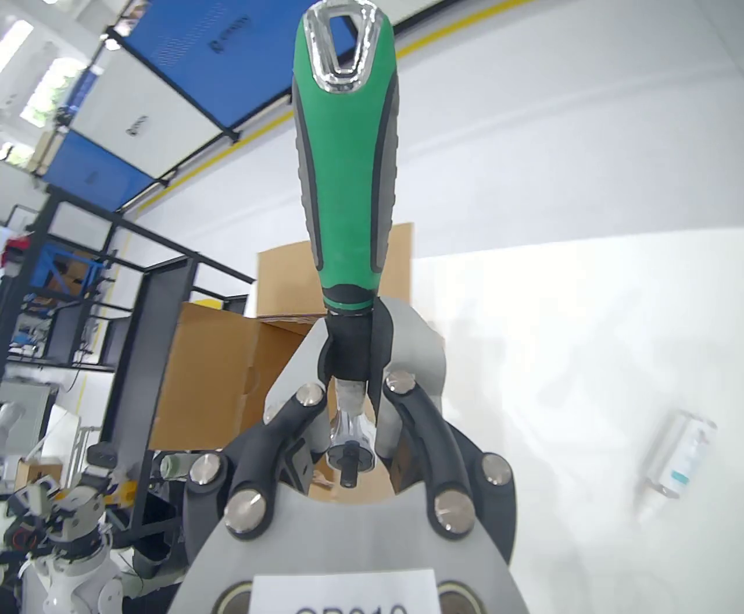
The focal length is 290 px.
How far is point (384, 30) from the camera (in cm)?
6.1
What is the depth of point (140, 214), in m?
3.465
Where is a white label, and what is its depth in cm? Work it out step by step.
Position in the image: (388, 591)
Opposite edges: (251, 591), (437, 591)
Size in the image = 437 - 251 = 186 px
Physical size: about 3.6 cm
Distance = focal length * physical size / size in the image = 290 * 3.6 / 186 = 5.6 cm
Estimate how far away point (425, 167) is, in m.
1.425
